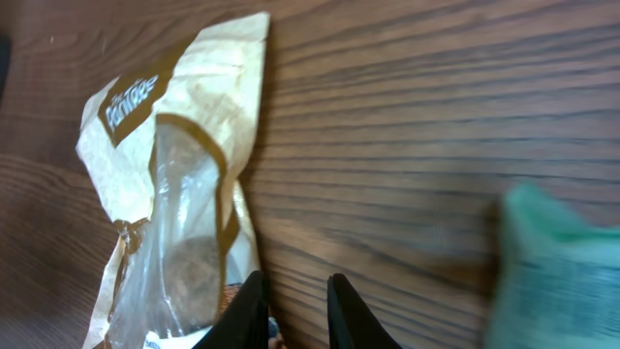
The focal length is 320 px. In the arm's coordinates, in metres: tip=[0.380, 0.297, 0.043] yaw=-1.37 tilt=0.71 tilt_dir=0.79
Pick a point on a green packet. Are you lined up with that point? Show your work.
Green packet: at (556, 311)
Going straight down, the gripper lands at: (356, 265)
Error right in the picture ~ 0.066 m
Error up in the picture ~ -0.003 m
Picture right, in the arm's axes = (cos(yaw), sin(yaw)) = (cos(-1.37), sin(-1.37)) = (0.199, -0.980)
Picture up, in the arm's axes = (-sin(yaw), cos(yaw)) = (0.980, 0.199)
Move = error right * picture right + error up * picture up = 0.066 * (0.199, -0.980) + (-0.003) * (0.980, 0.199) = (0.010, -0.065) m
New position = tip + move = (0.380, 0.297) + (0.010, -0.065) = (0.390, 0.232) m
Distance to move = sqrt(0.010**2 + (-0.065)**2) = 0.066 m
Lined up (within 0.02 m)? 0.066 >= 0.02, so no
